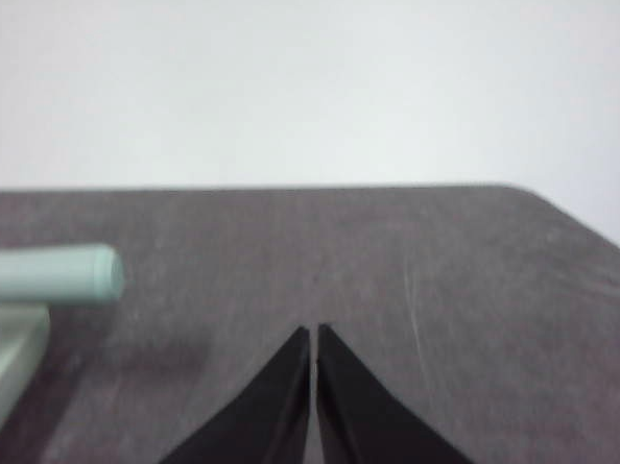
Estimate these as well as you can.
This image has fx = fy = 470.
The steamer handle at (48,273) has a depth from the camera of 246 millimeters.
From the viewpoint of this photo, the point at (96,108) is 670 millimeters away.
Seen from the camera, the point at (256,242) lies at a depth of 558 millimeters.
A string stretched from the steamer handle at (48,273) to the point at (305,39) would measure 526 millimeters.
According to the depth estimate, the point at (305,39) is 663 millimeters from the camera.
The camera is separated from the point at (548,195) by 796 millimeters.
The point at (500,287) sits 479 millimeters from the camera.
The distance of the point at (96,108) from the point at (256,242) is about 323 millimeters.
